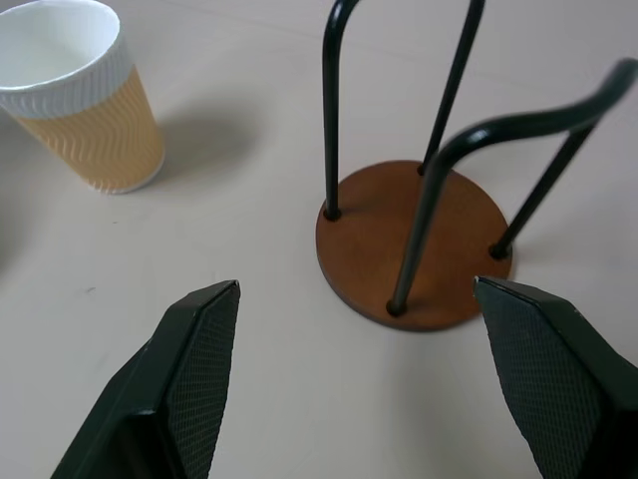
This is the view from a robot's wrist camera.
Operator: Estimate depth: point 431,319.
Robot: The depth is 0.191 m.
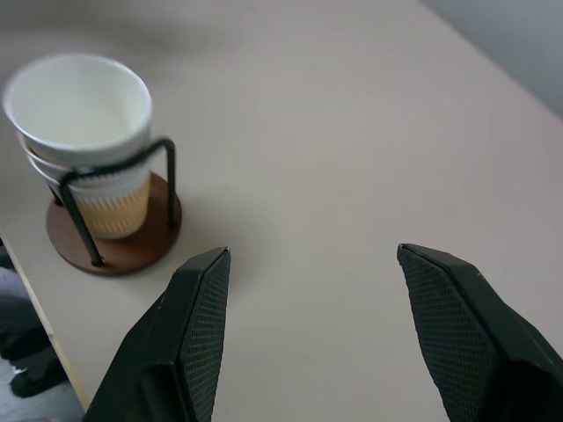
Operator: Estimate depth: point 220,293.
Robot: The depth is 0.090 m.
